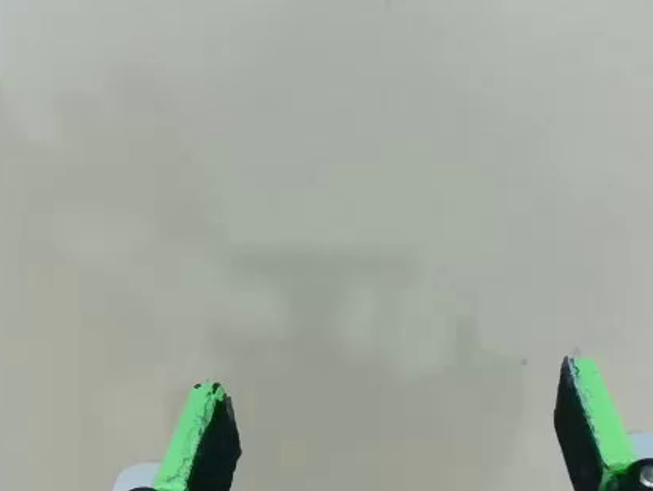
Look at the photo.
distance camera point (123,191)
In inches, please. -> 10.6
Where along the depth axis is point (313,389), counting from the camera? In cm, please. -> 25.2
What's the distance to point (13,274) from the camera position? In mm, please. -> 262
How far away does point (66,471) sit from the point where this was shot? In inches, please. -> 9.7
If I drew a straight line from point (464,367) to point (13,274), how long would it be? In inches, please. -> 8.9
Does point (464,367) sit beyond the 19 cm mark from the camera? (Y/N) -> Y.
